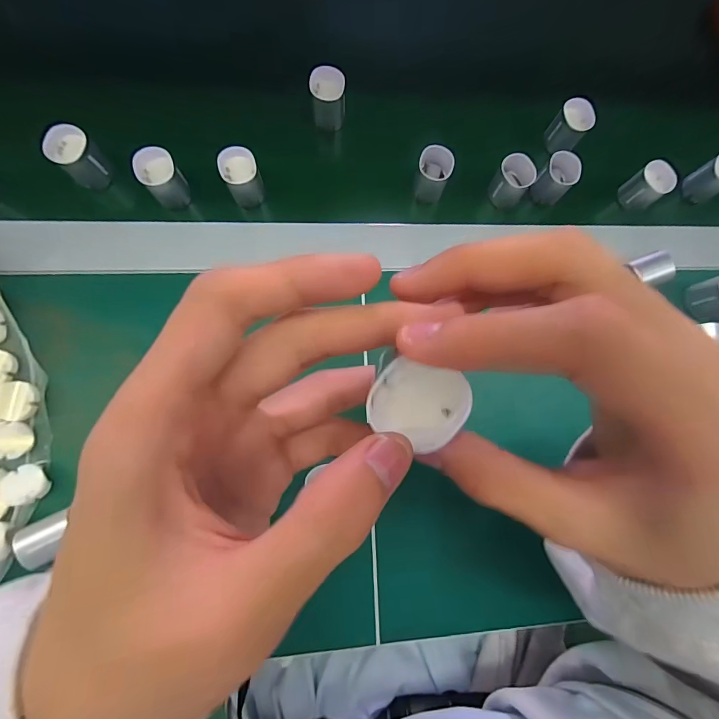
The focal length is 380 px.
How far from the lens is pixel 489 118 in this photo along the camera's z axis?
640mm

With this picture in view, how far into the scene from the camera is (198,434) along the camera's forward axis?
100 mm

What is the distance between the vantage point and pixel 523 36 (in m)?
0.570

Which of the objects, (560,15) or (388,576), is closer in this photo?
(388,576)

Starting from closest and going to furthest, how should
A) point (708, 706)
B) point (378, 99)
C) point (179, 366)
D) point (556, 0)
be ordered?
1. point (179, 366)
2. point (708, 706)
3. point (556, 0)
4. point (378, 99)

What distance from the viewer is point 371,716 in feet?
0.934

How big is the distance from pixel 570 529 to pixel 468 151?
2.347ft

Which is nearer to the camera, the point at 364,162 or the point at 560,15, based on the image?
the point at 560,15

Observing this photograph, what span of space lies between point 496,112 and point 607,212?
1.225 feet

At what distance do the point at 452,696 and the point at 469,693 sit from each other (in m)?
0.015

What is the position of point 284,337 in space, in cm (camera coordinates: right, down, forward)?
(-2.1, -0.6, 11.3)

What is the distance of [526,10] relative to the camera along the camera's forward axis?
55.5cm

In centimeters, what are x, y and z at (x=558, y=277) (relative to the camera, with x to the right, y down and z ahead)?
(5.3, -2.2, 9.8)

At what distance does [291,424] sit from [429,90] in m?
0.745

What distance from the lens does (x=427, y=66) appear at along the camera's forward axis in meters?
0.660

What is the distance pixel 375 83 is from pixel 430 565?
0.774m

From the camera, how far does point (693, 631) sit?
136mm

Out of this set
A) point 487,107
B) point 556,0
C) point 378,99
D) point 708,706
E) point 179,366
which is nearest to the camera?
point 179,366

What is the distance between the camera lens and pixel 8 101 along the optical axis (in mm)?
1073

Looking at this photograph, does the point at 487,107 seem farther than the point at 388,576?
Yes

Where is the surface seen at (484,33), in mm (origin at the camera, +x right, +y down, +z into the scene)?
(200, -514, 600)

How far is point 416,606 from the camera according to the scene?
0.961 feet

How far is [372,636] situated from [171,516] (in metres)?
0.268
